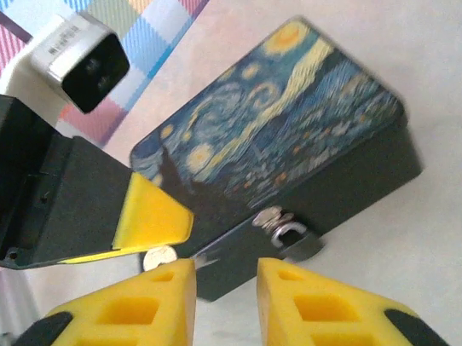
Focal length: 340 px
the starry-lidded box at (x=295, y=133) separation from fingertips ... 18 cm
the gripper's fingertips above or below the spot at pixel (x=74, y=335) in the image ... above
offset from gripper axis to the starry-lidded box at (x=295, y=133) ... right 6 cm / down 3 cm
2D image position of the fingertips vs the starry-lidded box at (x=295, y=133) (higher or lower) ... lower
